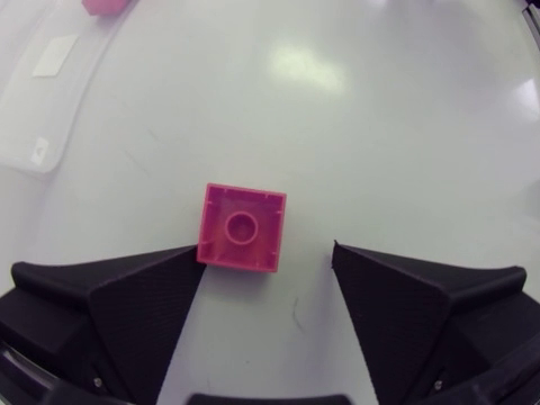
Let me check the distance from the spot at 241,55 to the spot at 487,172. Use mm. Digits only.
185
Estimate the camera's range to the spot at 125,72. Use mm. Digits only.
126
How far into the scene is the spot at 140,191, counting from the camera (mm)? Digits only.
119
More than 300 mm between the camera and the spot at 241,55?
no
